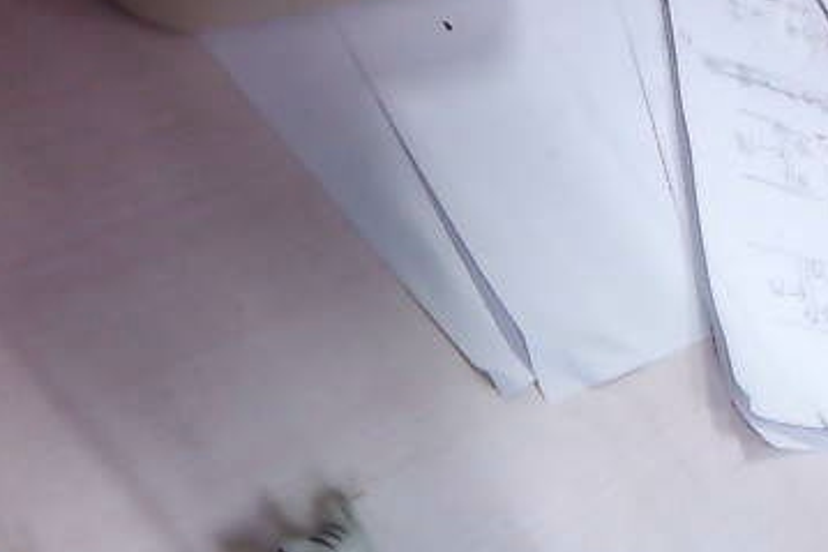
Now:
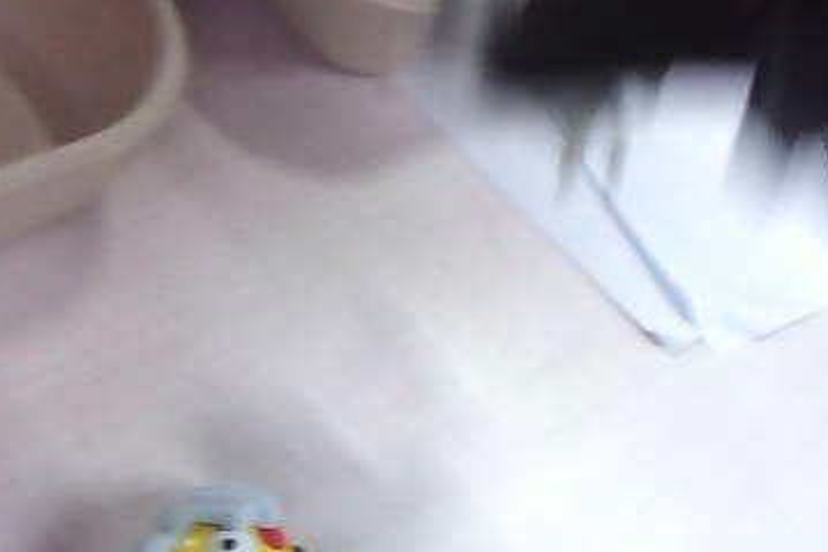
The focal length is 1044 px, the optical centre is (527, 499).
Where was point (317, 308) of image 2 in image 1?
[83, 312]
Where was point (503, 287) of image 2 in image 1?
[319, 305]
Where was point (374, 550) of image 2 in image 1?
out of view
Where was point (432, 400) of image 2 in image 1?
[224, 438]
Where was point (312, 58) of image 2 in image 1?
out of view
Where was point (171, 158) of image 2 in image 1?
out of view
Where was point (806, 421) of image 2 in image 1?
[638, 481]
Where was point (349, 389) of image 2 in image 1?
[119, 418]
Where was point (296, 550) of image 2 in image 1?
out of view
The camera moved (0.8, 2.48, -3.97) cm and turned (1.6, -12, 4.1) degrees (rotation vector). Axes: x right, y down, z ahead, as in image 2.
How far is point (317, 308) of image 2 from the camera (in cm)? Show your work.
Match in image 1: (83, 312)
Lens distortion: small
With the camera's turn undone = (83, 312) rotated by (-1.6, 12, -4.1) degrees = (314, 375)
Parallax in y = 375 - 308 = 67 px
Pixels from centre = 375 - 499 = -124 px
Depth = (focal length * move down - pixels from centre * move ahead) / parallax = (1044 * 2.48 - (-124) * (-3.97)) / 67 = (2589.12 - 492.28) / 67 = 2096.84 / 67 = 31.3 cm
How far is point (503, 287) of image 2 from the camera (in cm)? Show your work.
Match in image 1: (319, 305)
Lens distortion: small
With the camera's turn undone = (319, 305) rotated by (-1.6, 12, -4.1) degrees = (529, 346)
Parallax in y = 346 - 287 = 59 px
Pixels from centre = 346 - 499 = -153 px
Depth = (focal length * move down - pixels from centre * move ahead) / parallax = (1044 * 2.48 - (-153) * (-3.97)) / 59 = (2589.12 - 607.41) / 59 = 1981.71 / 59 = 33.6 cm
